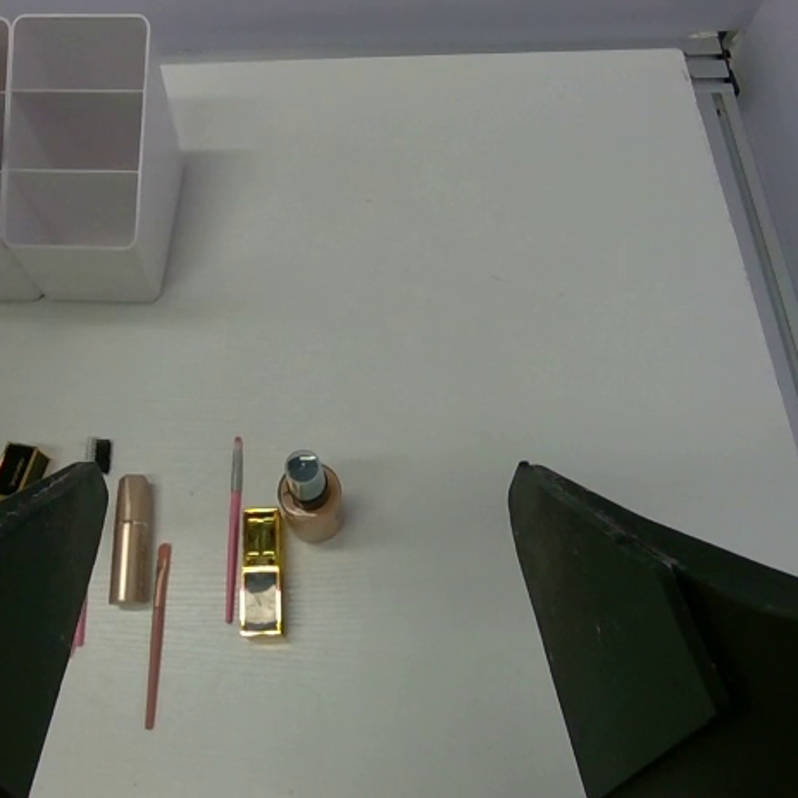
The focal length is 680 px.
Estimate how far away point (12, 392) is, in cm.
48.6
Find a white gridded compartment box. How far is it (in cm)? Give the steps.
Location: (92, 142)
Edge pixels: (93, 16), (93, 300)
Apparent size = 300 - 16 = 284 px
True size: about 19.4 cm
Depth = focal length * true size / apparent size = 680 * 19.4 / 284 = 46.5 cm
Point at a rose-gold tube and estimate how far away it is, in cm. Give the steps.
Location: (130, 574)
Edge pixels: (128, 604), (133, 475)
Apparent size = sqrt((133 - 128)^2 + (604 - 475)^2) = 129 px
True size: about 7.9 cm
Depth = focal length * true size / apparent size = 680 * 7.9 / 129 = 41.6 cm
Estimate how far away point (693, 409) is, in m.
0.443
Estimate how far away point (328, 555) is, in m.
0.420
